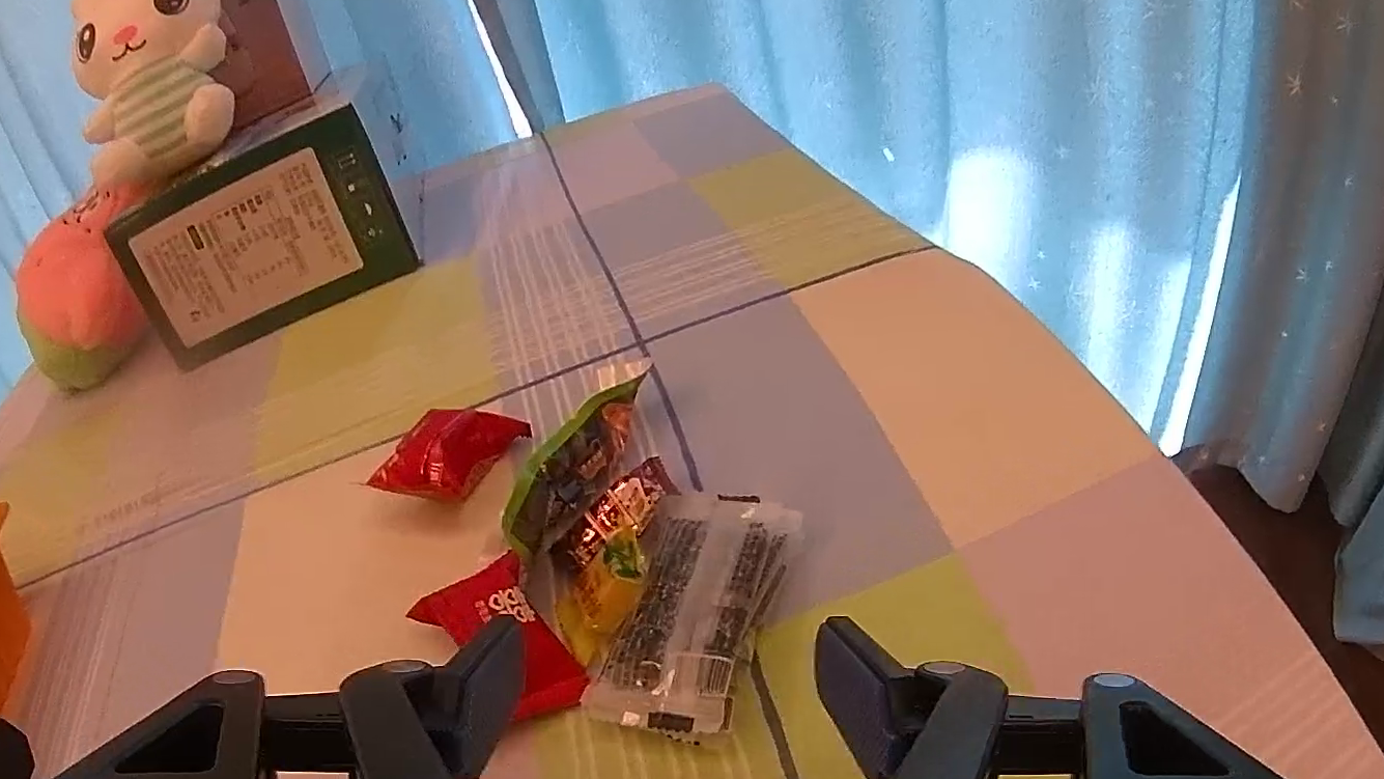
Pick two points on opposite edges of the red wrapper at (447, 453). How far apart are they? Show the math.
Actual size ~ 3.6 cm
Edge pixels: (417, 423), (477, 483)
Size in pixels = sqrt((477 - 417)**2 + (483 - 423)**2) = 85 px
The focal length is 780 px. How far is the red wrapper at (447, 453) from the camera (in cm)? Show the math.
Distance from the camera = focal length * actual size / size in pixels = 780 * 3.6 / 85 = 33.0 cm
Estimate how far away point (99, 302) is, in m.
0.465
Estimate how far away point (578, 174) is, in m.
0.567
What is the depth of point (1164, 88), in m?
0.633
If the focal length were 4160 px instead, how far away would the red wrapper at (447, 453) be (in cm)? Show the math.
Distance from the camera = focal length * actual size / size in pixels = 4160 * 3.6 / 85 = 176.2 cm
